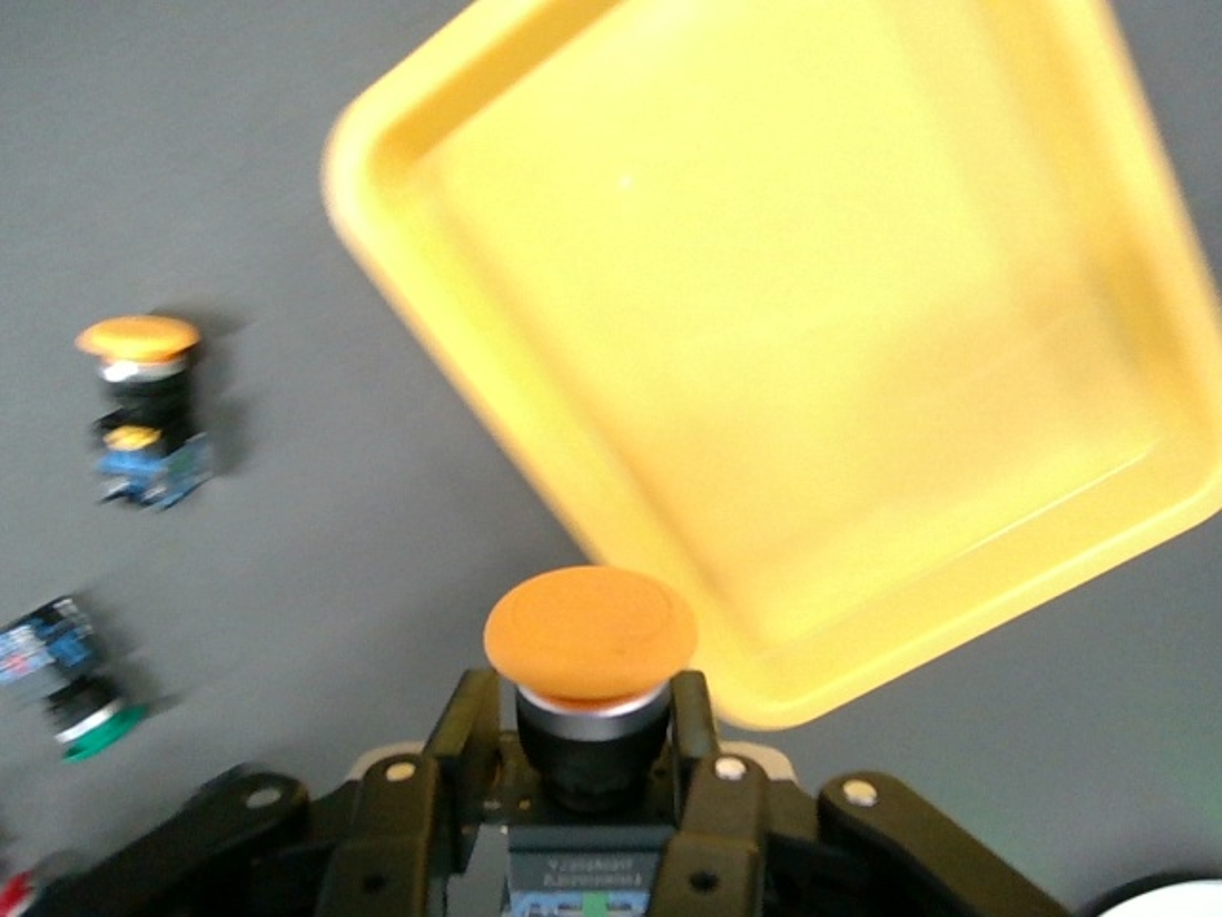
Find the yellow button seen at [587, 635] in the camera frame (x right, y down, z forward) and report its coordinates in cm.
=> (-0.5, 3.2, 13.5)
